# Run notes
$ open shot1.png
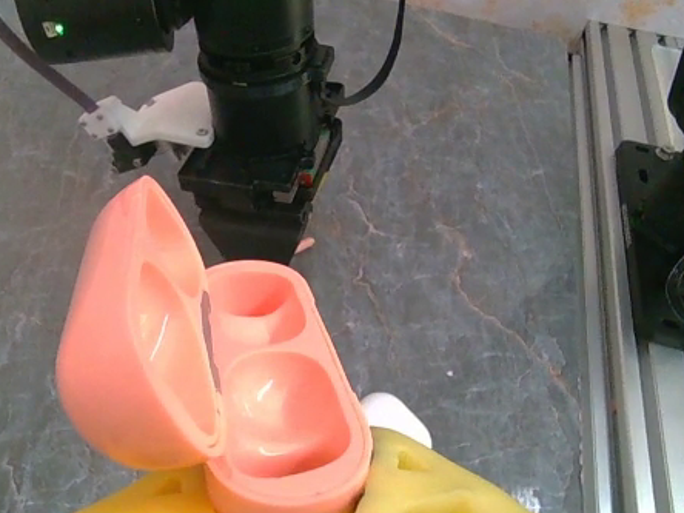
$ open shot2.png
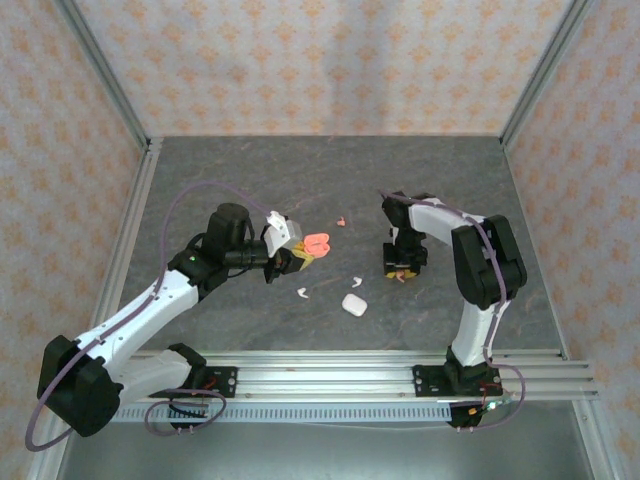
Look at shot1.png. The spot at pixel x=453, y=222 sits 44.4 centimetres from the camera.
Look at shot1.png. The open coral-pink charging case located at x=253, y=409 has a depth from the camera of 8.4 centimetres.
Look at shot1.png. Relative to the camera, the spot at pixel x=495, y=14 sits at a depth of 68.9 centimetres.
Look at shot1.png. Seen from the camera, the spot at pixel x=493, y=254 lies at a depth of 42.9 centimetres.
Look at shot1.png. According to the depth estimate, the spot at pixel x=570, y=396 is 36.6 centimetres from the camera.
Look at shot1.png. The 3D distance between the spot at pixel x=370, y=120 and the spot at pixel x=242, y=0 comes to 26.2 centimetres.
